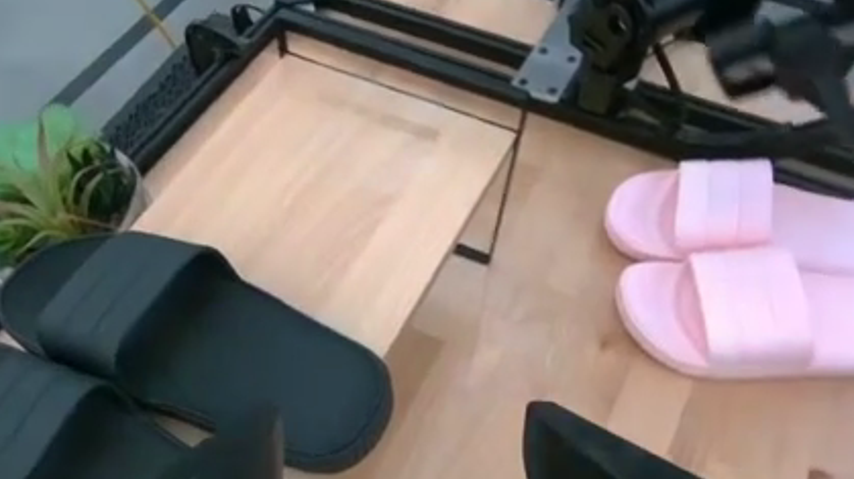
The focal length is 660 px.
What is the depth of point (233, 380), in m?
0.350
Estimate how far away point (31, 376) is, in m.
0.326
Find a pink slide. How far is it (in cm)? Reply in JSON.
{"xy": [710, 204], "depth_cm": 54.2}
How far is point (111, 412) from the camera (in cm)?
33.7
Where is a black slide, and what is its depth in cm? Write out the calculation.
Location: (131, 304)
Endpoints: (167, 412), (234, 270)
Size in the image = √((234 - 167)² + (412 - 270)²) = 157 px
True size ≈ 8.9 cm
Distance from the camera = focal length · true size / size in the image = 660 · 8.9 / 157 = 37.4 cm
